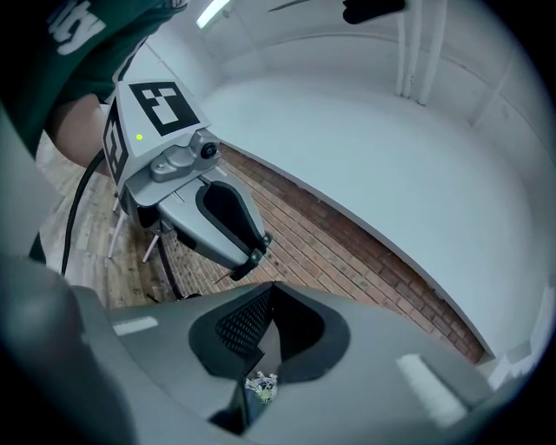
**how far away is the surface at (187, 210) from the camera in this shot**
About 10 cm.

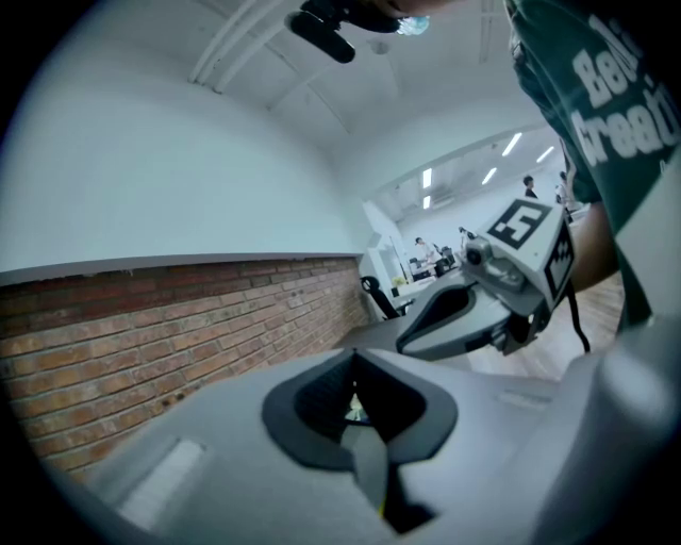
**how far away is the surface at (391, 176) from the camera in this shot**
About 178 cm.

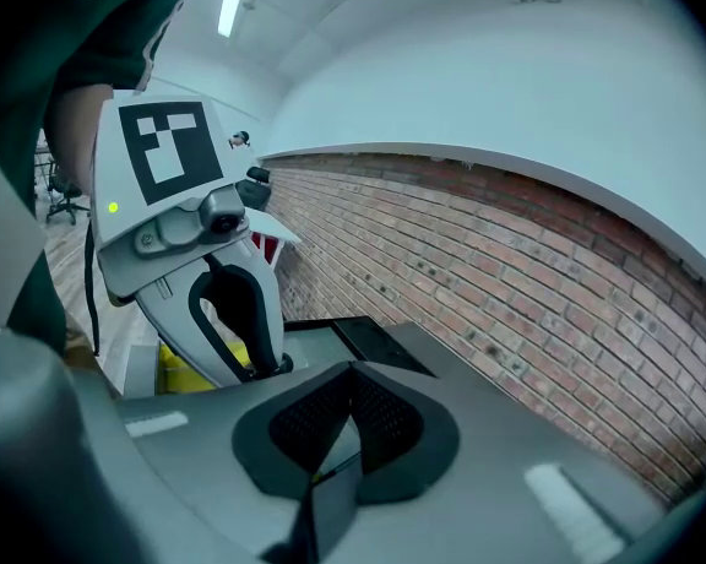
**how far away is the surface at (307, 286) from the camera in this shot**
About 133 cm.

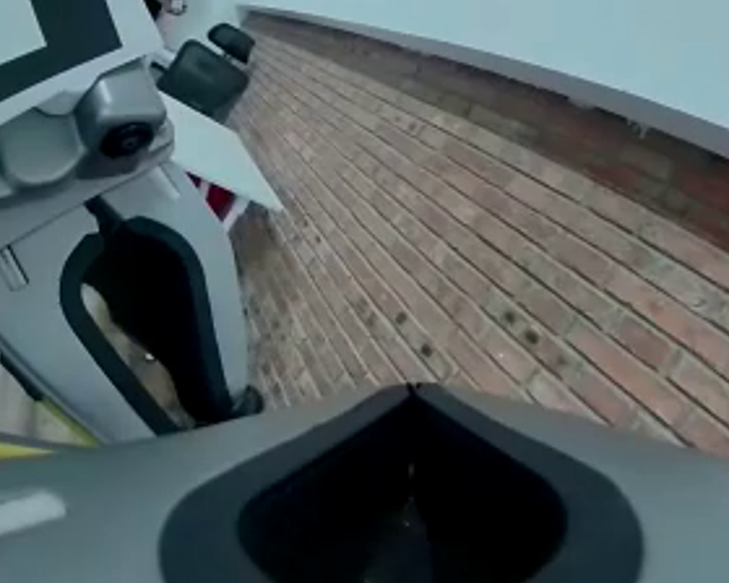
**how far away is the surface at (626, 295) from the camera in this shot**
About 62 cm.

